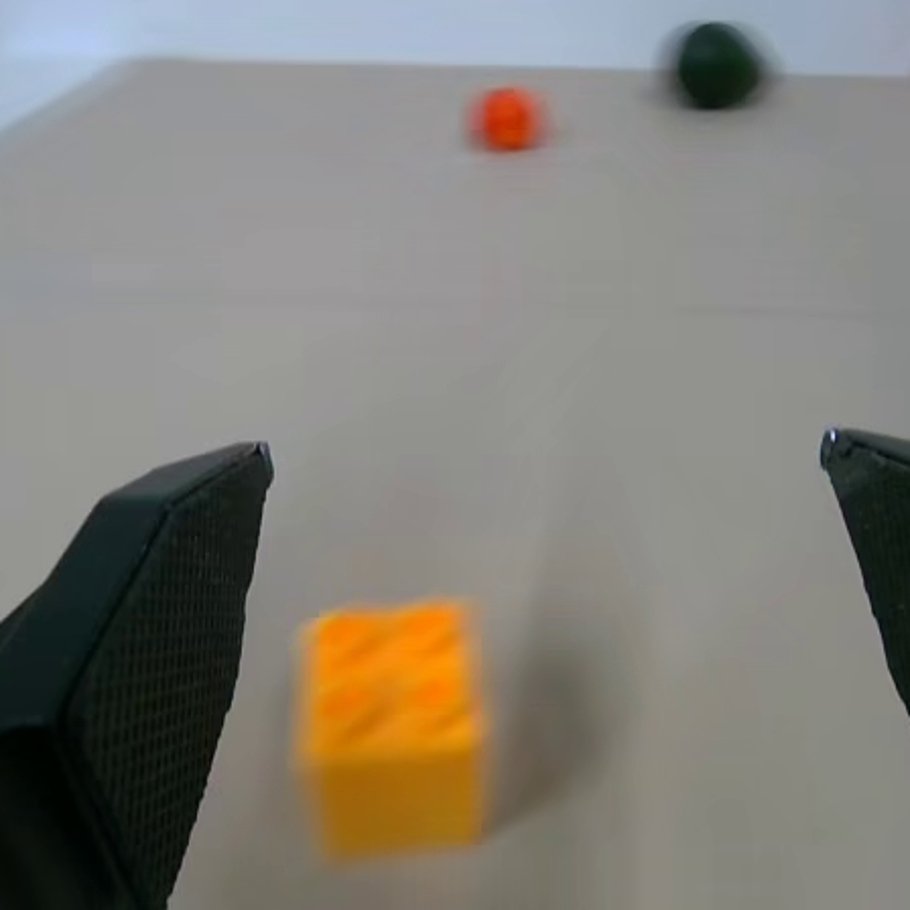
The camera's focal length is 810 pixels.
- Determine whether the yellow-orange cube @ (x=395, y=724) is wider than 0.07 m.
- No
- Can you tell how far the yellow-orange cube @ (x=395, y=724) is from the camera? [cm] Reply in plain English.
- Looking through the camera, the yellow-orange cube @ (x=395, y=724) is about 14.3 cm away.
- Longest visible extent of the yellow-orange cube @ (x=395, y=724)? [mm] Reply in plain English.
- From one end to the other, the yellow-orange cube @ (x=395, y=724) is roughly 48 mm.
